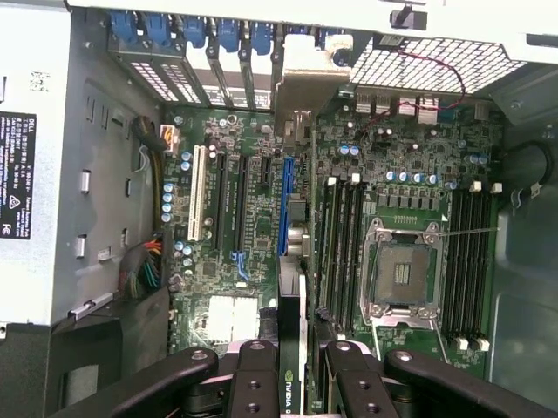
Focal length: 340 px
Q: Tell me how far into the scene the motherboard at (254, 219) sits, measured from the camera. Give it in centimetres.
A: It's roughly 32.3 cm from the lens.
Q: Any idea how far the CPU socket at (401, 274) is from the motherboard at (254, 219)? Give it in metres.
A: Estimated: 0.150 m.
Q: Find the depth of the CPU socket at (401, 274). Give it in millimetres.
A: The CPU socket at (401, 274) sits about 327 mm away.
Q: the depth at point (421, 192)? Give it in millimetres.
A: 327 mm or so.
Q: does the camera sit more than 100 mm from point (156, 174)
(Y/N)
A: Y
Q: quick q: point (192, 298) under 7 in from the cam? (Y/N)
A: N
